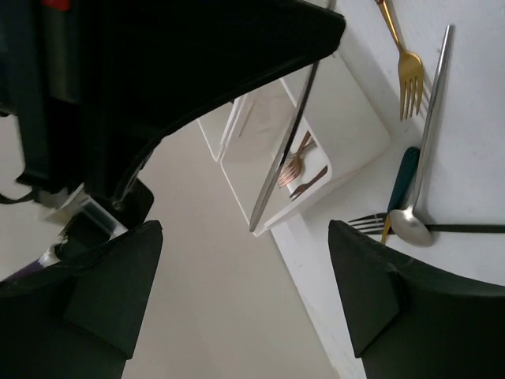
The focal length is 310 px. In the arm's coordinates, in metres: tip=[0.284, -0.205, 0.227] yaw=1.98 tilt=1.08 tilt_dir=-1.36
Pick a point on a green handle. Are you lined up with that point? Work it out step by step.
Green handle: pixel (409, 163)
Spot straight below the gripper: (498, 124)
Error right in the image ≈ -0.049 m
Error up in the image ≈ -0.062 m
Image right, in the arm's axes = (cos(yaw), sin(yaw)) = (cos(1.98), sin(1.98)) = (-0.398, 0.917)
Image up, in the arm's axes = (-sin(yaw), cos(yaw)) = (-0.917, -0.398)
Move = error right · image right + error up · image up = -0.049 · (-0.398, 0.917) + (-0.062) · (-0.917, -0.398) = (0.076, -0.020) m
New position = tip + move = (0.284, -0.205) + (0.076, -0.020) = (0.360, -0.225) m
Length of the move = √(0.076² + (-0.020)²) = 0.079 m
Lined up (within 0.02 m)? 0.079 ≥ 0.02, so no
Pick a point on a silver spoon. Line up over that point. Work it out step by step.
Silver spoon: pixel (409, 228)
Spot straight below the gripper: (498, 124)
Error right in the image ≈ -0.021 m
Error up in the image ≈ -0.125 m
Image right, in the arm's axes = (cos(yaw), sin(yaw)) = (cos(1.98), sin(1.98)) = (-0.398, 0.917)
Image up, in the arm's axes = (-sin(yaw), cos(yaw)) = (-0.917, -0.398)
Move = error right · image right + error up · image up = -0.021 · (-0.398, 0.917) + (-0.125) · (-0.917, -0.398) = (0.123, 0.030) m
New position = tip + move = (0.284, -0.205) + (0.123, 0.030) = (0.407, -0.175) m
Length of the move = √(0.123² + 0.030²) = 0.127 m
Lined up already (within 0.02 m)? 0.127 ≥ 0.02, so no
